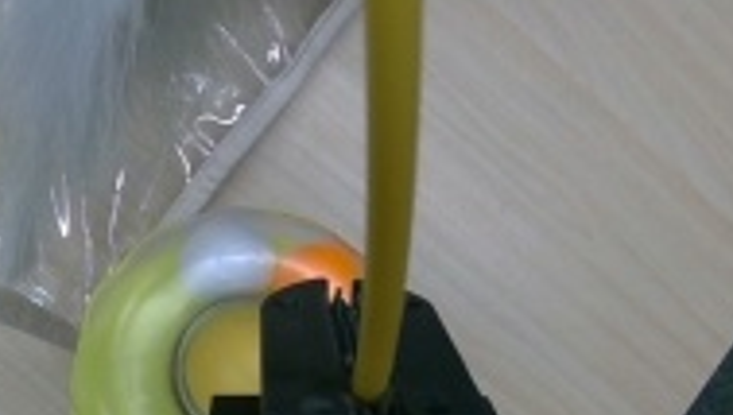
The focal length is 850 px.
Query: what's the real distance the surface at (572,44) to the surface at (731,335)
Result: Around 155 mm, point to point.
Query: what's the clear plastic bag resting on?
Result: it's lying on the pale wood-grain surface.
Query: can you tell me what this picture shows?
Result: a black gripper and a yellow rod-like thing are seen over a shiny green, white and orange ring, with a clear plastic bag of something pale and fluffy on a light wood-grain surface.
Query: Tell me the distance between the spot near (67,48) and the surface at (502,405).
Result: About 242 mm, straight-line.
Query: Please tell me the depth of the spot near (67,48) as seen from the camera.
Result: Looks like 347 mm.
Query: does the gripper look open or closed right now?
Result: the black jaws look nearly closed, with just a narrow gap between them.
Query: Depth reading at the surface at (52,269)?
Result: Its depth is about 333 mm.
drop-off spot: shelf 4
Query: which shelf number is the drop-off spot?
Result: shelf 4
